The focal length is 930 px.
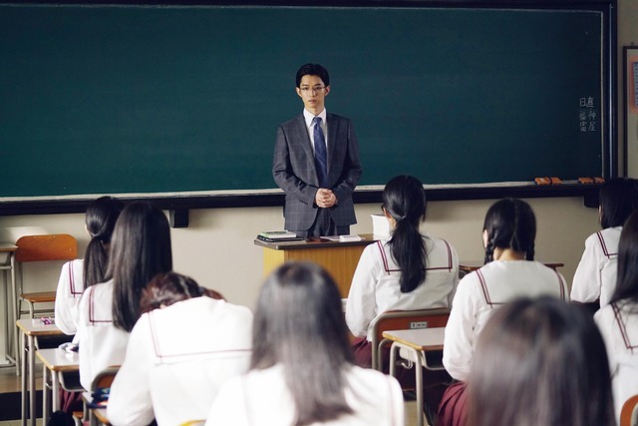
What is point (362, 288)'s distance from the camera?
12.5ft

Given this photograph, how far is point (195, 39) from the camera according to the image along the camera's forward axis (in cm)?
605

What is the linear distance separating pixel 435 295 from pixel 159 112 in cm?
286

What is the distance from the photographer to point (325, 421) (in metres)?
1.53

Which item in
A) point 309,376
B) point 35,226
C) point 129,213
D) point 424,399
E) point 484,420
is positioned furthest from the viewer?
point 35,226

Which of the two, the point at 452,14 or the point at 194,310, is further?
the point at 452,14

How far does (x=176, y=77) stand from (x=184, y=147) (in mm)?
455

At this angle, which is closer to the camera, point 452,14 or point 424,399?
point 424,399

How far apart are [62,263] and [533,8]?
148 inches

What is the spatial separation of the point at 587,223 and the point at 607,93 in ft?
3.26

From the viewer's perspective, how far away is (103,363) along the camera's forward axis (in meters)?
2.90

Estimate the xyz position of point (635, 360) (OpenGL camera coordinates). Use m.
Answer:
(0.84, -0.39, -2.46)

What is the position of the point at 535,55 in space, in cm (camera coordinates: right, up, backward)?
(159, 115, -680)

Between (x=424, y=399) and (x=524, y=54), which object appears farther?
(x=524, y=54)

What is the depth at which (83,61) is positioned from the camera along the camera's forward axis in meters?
5.84

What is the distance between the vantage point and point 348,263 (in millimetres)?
4922

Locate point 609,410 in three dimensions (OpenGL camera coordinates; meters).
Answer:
(0.35, -0.24, -1.13)

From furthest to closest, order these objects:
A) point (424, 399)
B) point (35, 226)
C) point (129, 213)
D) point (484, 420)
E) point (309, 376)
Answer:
point (35, 226)
point (424, 399)
point (129, 213)
point (309, 376)
point (484, 420)

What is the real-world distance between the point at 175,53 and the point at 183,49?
6 cm

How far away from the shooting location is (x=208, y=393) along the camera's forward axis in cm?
224

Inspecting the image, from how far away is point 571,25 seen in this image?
6.82 meters

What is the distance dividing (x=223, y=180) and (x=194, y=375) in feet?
13.2

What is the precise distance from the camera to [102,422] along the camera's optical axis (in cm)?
269
